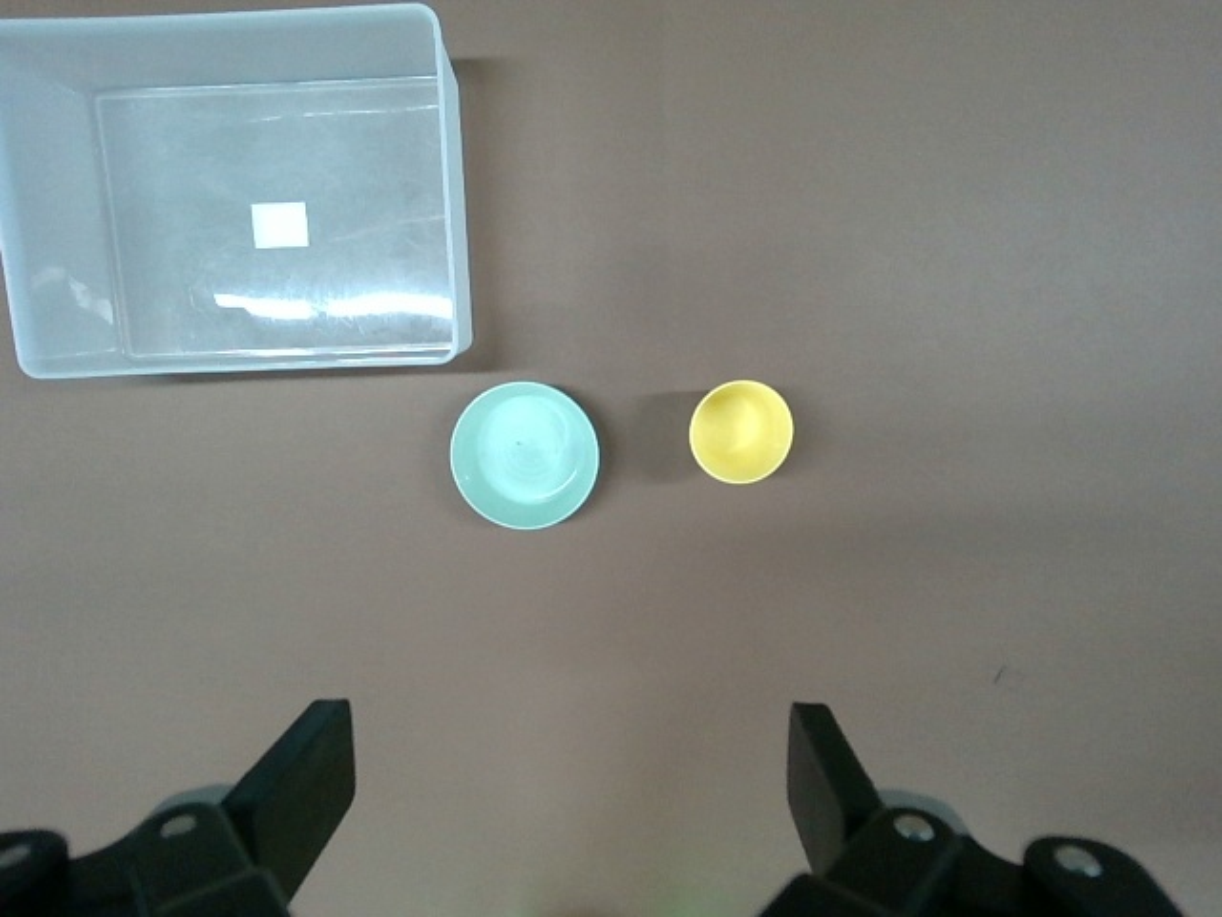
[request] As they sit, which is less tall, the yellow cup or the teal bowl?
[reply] The one that's less tall is the teal bowl.
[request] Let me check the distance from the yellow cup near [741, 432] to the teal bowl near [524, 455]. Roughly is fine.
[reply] A string stretched from the yellow cup near [741, 432] to the teal bowl near [524, 455] would measure 185 mm.
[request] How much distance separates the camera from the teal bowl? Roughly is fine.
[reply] Measured from the camera, the teal bowl is 635 mm away.
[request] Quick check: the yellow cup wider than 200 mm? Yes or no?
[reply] No.
